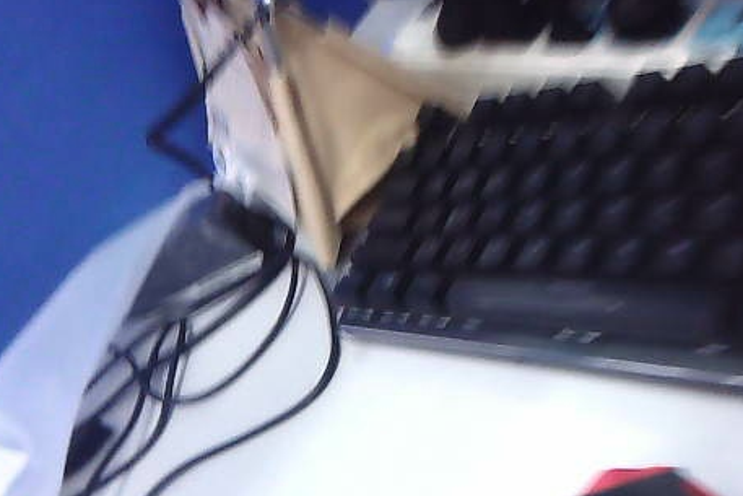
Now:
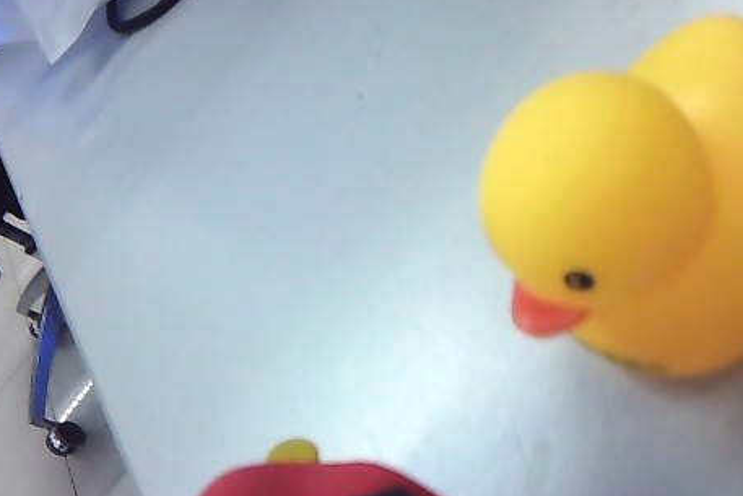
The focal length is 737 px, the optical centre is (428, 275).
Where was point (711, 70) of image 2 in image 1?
out of view
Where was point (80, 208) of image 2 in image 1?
out of view
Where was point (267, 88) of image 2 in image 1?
out of view
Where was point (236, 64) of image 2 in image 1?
out of view
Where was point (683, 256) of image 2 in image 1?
out of view
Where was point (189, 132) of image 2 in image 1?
out of view
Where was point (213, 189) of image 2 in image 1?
out of view
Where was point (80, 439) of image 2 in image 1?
out of view
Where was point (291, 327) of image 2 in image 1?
out of view
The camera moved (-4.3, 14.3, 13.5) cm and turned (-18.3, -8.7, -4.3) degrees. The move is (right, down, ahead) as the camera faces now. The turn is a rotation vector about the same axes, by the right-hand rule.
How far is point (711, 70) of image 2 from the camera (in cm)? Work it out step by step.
Match in image 1: out of view, so can't triangulate
Depth ≈ 9.9 cm
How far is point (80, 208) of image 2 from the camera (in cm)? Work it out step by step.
Match in image 1: out of view, so can't triangulate
Depth ≈ 25.5 cm
